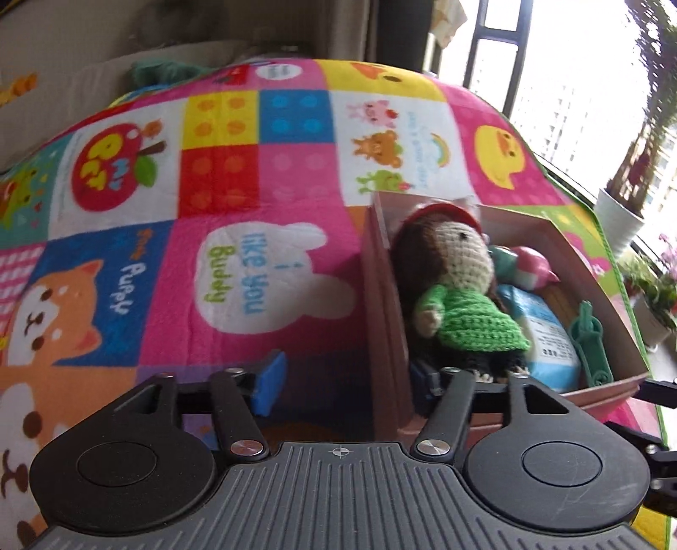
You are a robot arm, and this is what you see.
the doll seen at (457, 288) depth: 16.1 centimetres
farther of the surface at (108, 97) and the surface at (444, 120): the surface at (108, 97)
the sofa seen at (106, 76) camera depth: 67.0 centimetres
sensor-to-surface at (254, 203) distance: 35.3 centimetres
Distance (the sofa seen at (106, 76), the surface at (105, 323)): 103.7 centimetres
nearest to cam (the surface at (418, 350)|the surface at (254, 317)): the surface at (418, 350)
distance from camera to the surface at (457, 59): 256.0 centimetres
